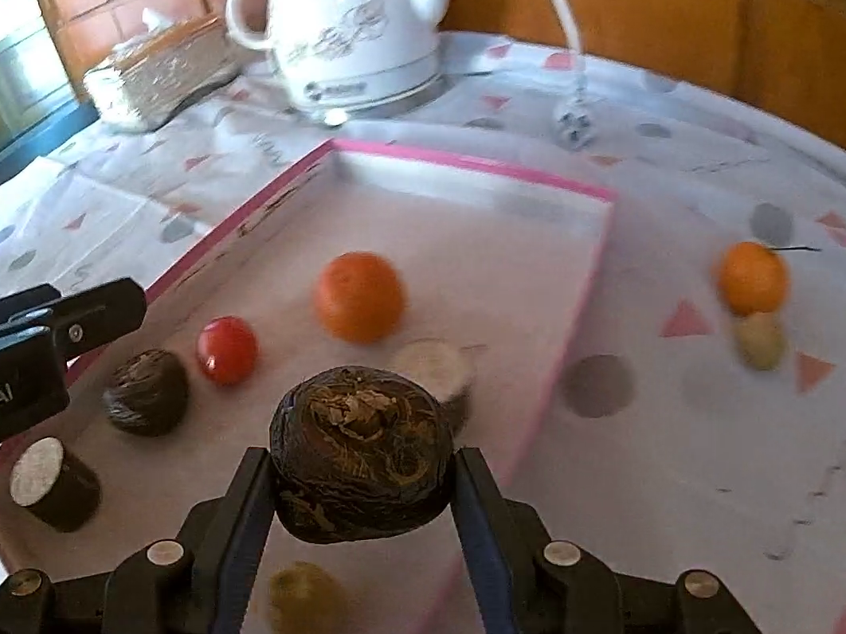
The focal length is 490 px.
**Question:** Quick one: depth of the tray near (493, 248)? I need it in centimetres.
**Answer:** 24.4 centimetres

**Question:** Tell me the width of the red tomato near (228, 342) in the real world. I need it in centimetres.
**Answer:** 2.7 centimetres

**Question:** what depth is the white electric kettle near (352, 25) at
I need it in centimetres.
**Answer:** 32.8 centimetres

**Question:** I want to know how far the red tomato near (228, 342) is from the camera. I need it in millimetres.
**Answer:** 205 millimetres

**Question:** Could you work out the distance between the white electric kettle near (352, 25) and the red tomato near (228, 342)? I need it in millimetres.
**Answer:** 274 millimetres

